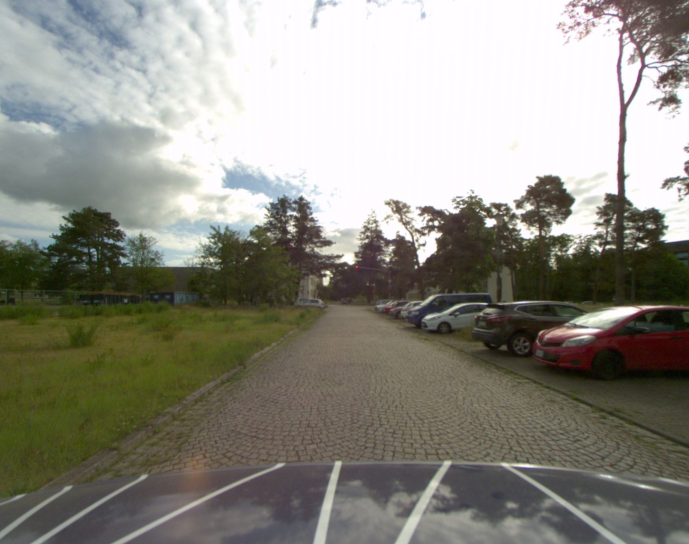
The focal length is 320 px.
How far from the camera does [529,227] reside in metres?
62.0

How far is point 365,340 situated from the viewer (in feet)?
41.5

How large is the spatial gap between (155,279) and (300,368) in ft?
226

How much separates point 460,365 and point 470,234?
4527cm

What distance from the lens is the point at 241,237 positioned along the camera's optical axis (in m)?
38.8

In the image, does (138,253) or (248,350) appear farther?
(138,253)

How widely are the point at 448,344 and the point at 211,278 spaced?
31128 millimetres

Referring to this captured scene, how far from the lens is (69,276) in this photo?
180ft

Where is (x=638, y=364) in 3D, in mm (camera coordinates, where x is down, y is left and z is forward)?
(1835, -5748, 6309)

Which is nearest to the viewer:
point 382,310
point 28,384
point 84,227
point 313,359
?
point 28,384

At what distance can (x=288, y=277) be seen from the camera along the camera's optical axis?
39.2 meters

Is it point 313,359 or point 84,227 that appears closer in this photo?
point 313,359

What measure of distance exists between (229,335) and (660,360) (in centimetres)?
1299

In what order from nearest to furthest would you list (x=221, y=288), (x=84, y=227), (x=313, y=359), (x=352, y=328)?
(x=313, y=359)
(x=352, y=328)
(x=221, y=288)
(x=84, y=227)

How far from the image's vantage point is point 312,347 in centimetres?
1101

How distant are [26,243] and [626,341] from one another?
9186 cm

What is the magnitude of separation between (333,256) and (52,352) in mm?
54220

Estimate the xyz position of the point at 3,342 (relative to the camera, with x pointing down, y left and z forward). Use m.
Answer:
(2.39, 11.62, 10.61)

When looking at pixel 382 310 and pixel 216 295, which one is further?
pixel 216 295

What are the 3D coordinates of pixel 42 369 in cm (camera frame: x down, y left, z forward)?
(217, 675, 692)

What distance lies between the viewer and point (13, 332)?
12932 mm

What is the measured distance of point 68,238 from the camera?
57.5m

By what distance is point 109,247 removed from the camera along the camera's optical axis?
62.8m
